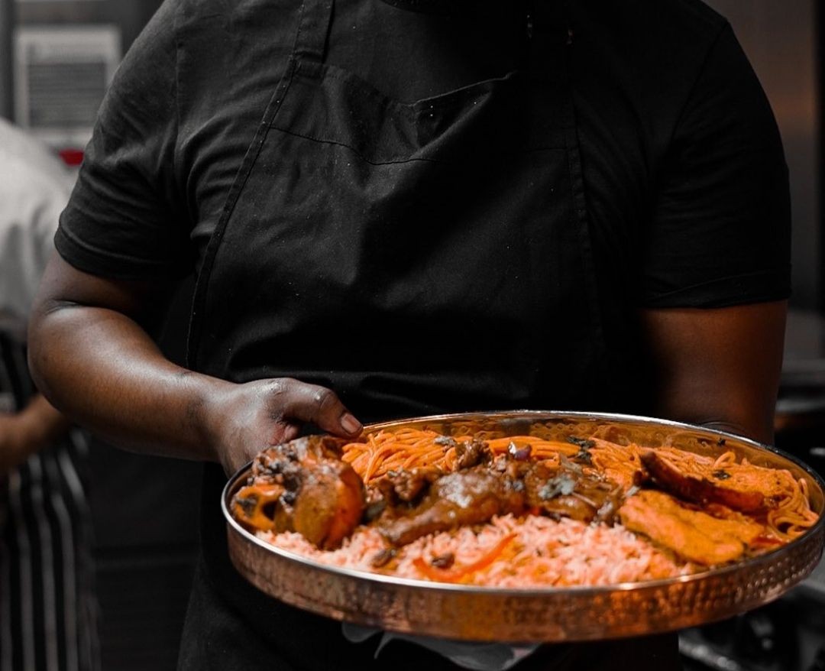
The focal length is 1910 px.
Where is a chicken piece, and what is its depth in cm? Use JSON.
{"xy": [454, 505], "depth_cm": 128.9}
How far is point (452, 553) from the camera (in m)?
1.244
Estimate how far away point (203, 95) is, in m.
1.647
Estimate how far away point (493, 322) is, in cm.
156.7
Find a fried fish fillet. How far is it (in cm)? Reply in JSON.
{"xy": [688, 529], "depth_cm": 125.4}
